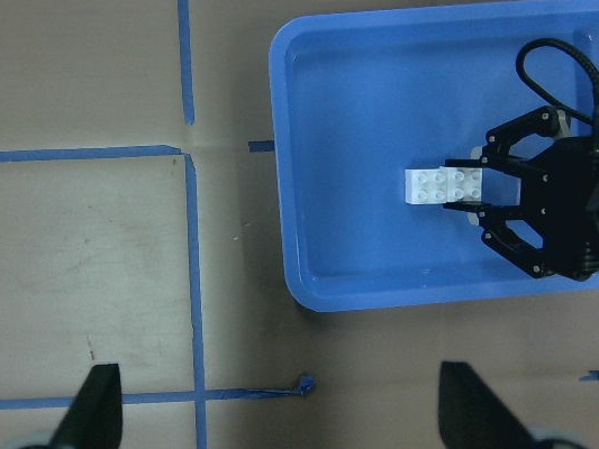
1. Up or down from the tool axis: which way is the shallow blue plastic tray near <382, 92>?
up
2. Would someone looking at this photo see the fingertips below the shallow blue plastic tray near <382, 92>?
yes
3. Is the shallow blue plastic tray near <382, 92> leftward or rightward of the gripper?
right
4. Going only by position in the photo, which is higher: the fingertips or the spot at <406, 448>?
the fingertips
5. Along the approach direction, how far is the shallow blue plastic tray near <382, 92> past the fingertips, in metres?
0.350 m
